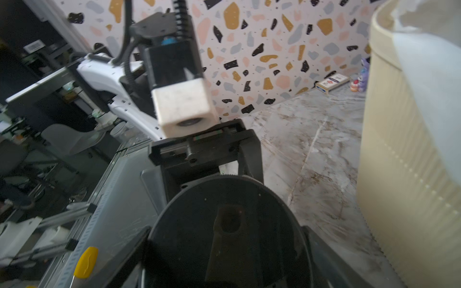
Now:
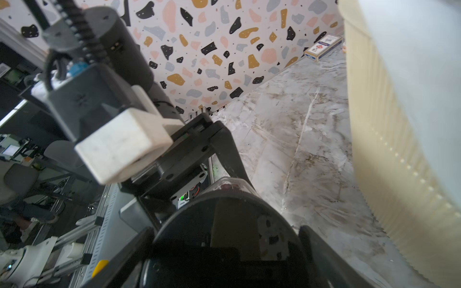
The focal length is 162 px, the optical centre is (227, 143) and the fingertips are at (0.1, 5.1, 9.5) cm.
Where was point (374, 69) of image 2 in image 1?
[399, 96]
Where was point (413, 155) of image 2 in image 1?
[426, 170]
